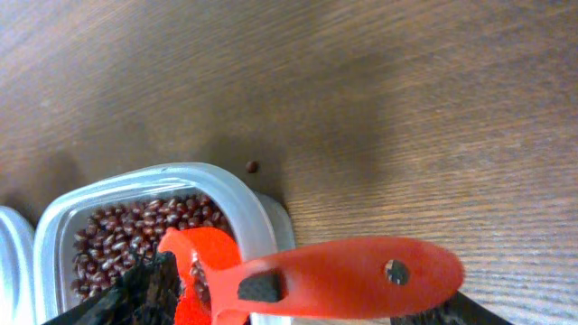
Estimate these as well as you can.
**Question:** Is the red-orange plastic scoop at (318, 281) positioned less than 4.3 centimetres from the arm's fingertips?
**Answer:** yes

